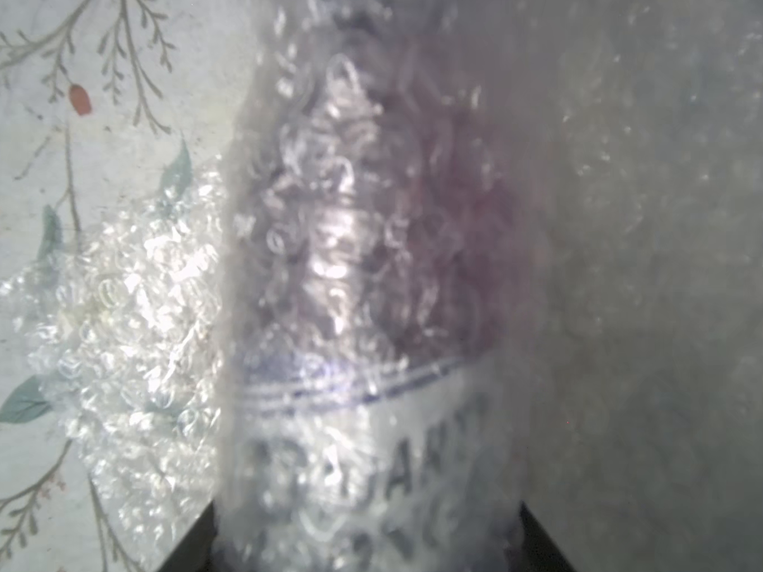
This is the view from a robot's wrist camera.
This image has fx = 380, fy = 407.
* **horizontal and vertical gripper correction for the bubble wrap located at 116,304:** Left: 7.4 centimeters and up: 3.2 centimeters
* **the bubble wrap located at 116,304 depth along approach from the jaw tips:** 3.1 centimeters
